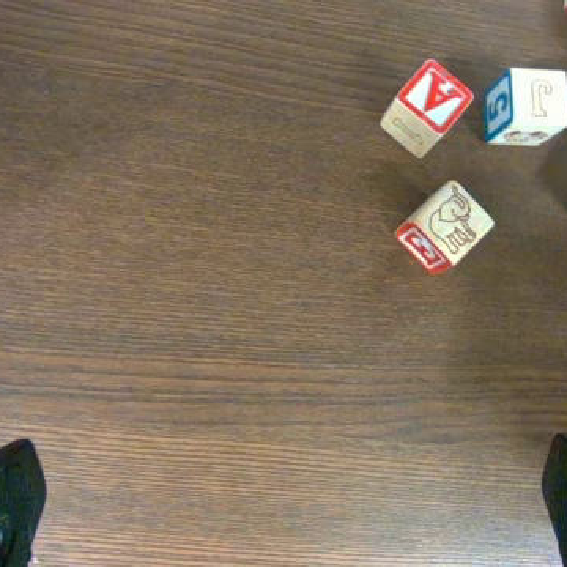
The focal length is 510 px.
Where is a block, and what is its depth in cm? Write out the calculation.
Location: (448, 226)
Endpoints: (414, 257), (474, 201)
Size in pixels = sqrt((474 - 414)**2 + (257 - 201)**2) = 82 px
Actual size ~ 4.0 cm
Distance = focal length * actual size / size in pixels = 510 * 4.0 / 82 = 24.9 cm
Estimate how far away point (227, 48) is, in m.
0.276
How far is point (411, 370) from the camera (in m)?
0.262
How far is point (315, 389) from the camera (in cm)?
25.5
